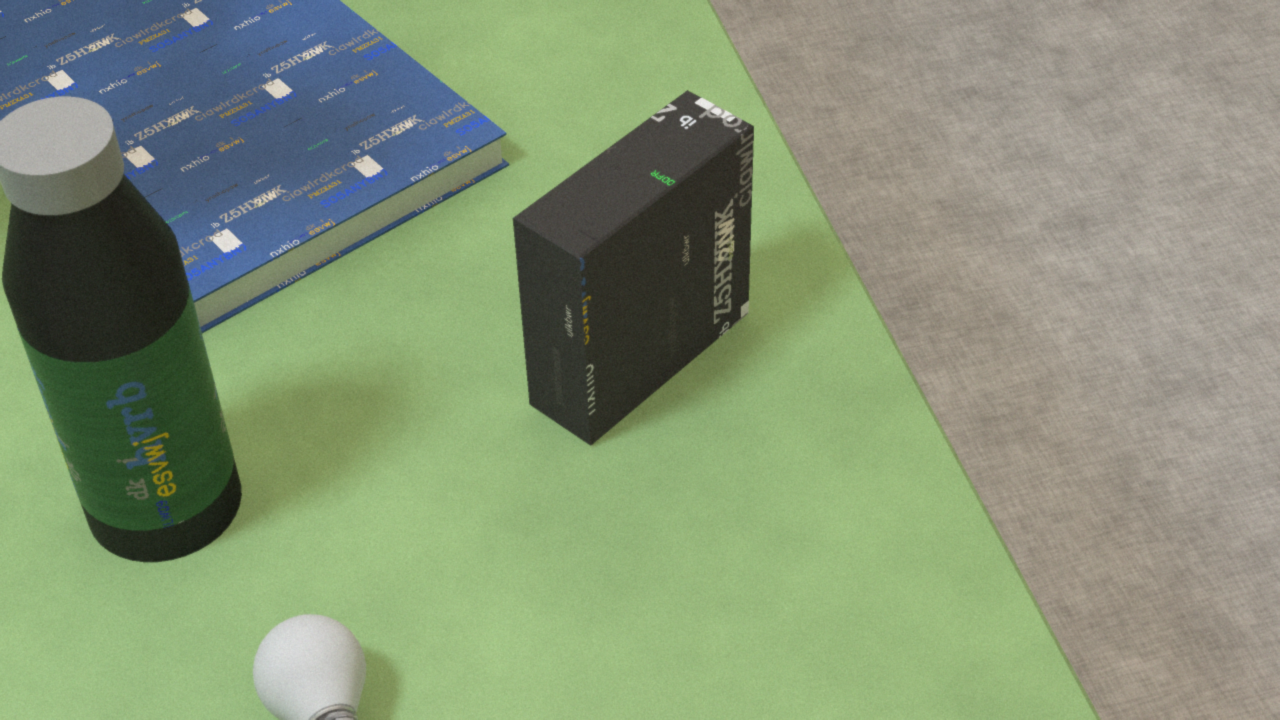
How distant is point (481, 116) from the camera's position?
0.680 m

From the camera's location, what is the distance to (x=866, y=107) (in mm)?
1852

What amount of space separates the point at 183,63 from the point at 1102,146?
1.256 m

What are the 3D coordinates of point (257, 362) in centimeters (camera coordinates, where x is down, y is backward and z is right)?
(0.1, -62.0, -12.2)

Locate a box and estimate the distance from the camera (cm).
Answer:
(635, 264), 56.0 cm

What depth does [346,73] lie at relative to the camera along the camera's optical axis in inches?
27.47

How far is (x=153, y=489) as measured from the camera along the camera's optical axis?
21.38 inches

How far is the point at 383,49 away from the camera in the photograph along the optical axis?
2.320 feet

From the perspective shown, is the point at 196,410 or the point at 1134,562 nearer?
the point at 196,410

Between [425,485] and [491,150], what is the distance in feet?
0.475

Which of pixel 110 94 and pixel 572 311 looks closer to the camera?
pixel 572 311

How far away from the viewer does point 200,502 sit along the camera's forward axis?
1.827 feet

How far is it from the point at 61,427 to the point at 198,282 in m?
0.105

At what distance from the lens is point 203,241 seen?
0.638 metres

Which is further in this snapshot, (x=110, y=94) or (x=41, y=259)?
(x=110, y=94)

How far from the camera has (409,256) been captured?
65.3 centimetres

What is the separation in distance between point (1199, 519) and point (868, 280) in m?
0.357

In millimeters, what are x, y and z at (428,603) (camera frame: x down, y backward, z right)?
(69, -554, -60)
